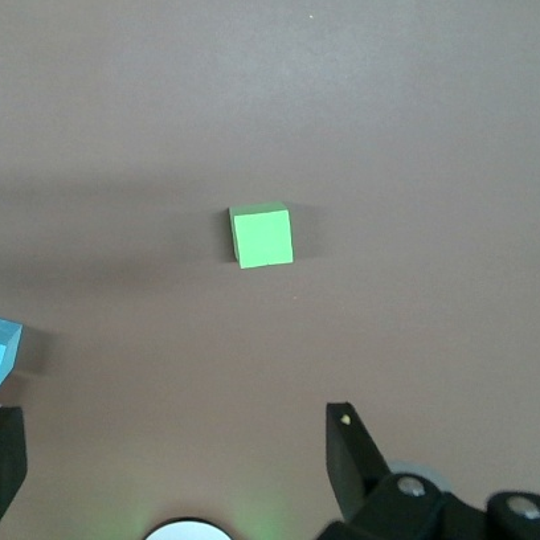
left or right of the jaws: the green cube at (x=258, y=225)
Right.
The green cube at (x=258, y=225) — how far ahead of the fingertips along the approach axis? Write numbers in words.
Fifteen inches.
